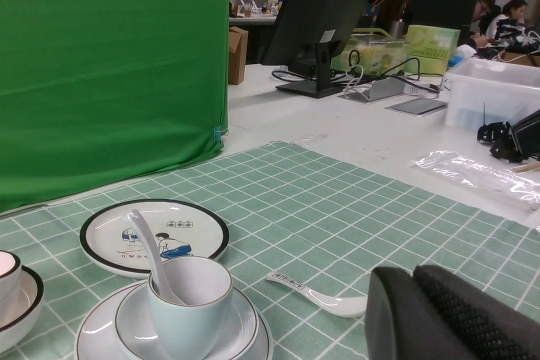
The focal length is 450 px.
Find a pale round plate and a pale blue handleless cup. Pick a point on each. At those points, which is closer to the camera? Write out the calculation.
Pale round plate: at (188, 229), depth ~ 63.7 cm
Pale blue handleless cup: at (188, 325), depth ~ 37.2 cm
Depths: 37.2 < 63.7
Closer: pale blue handleless cup
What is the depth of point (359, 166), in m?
0.955
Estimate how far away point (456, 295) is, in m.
0.098
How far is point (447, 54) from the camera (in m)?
2.038
